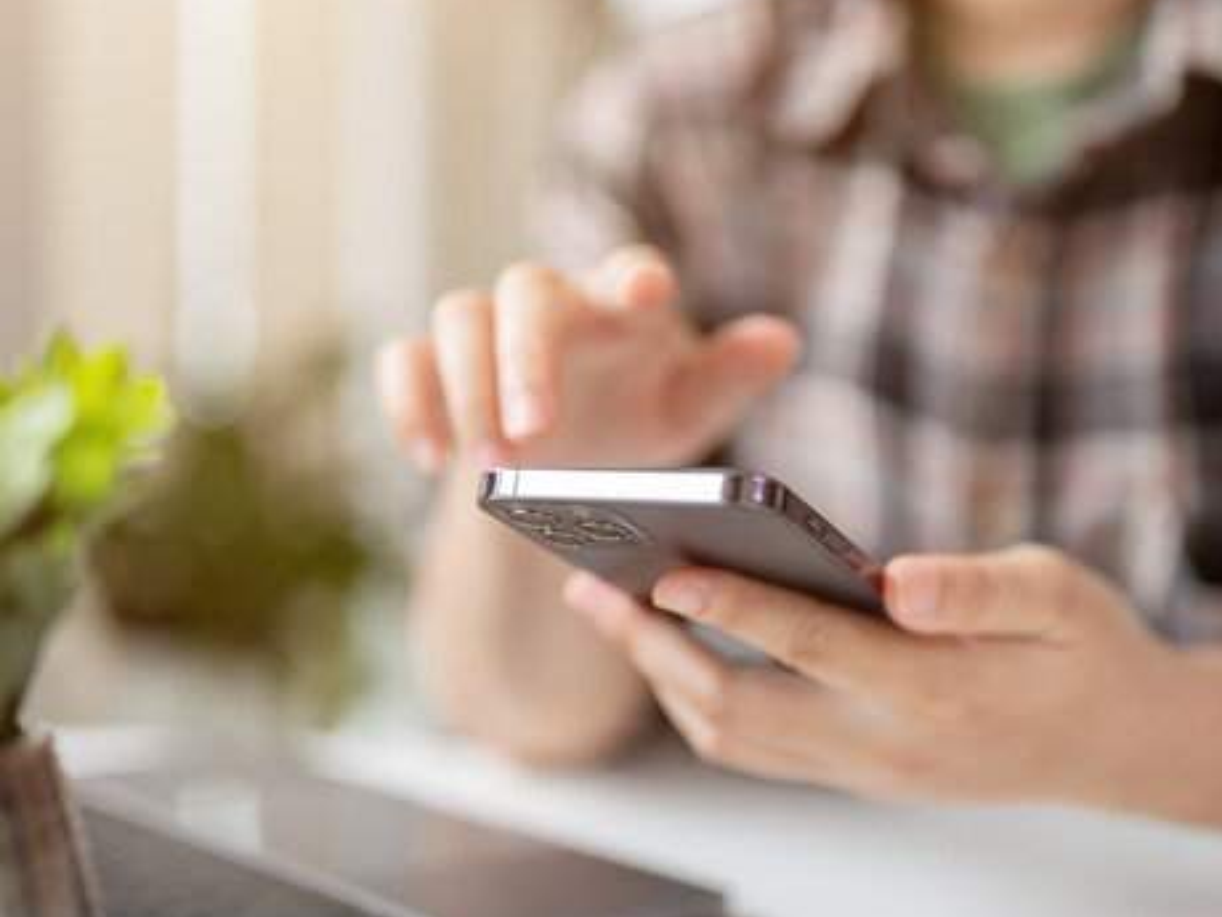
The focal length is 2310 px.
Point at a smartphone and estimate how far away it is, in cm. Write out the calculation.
Position in the image: (681, 527)
Edges: (479, 490), (877, 564)
Span in the image = √((877 - 479)² + (564 - 490)²) = 405 px
Real span ≈ 10.0 cm
Depth = focal length × real span / span in the image = 2310 × 10.0 / 405 = 57.0 cm
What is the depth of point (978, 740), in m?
0.674
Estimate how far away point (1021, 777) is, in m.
0.695
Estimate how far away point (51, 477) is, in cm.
54.1
